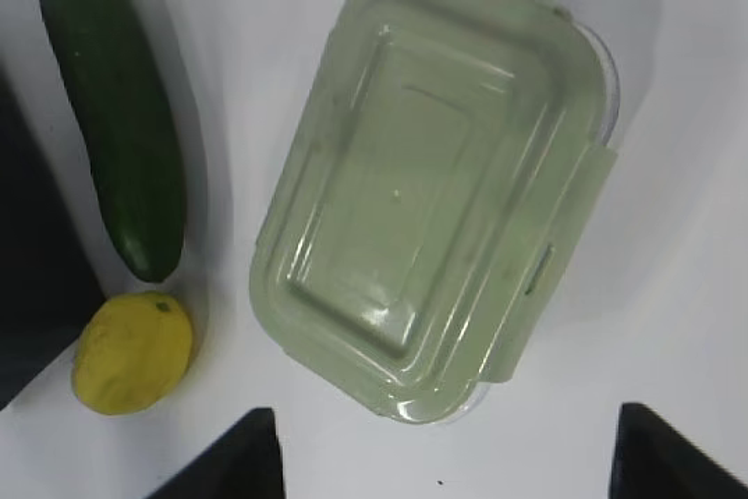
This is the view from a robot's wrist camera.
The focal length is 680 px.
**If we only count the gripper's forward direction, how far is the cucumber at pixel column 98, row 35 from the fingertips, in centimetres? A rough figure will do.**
24 cm

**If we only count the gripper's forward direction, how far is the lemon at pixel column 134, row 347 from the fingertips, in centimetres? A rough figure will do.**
18 cm

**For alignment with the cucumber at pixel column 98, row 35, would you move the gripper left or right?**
left

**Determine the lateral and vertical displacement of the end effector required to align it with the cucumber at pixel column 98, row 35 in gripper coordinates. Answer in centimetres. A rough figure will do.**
15 cm left, 6 cm up

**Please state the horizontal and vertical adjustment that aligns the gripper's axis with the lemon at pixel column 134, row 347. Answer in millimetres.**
137 mm left, 72 mm down

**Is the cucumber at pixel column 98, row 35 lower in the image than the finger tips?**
no

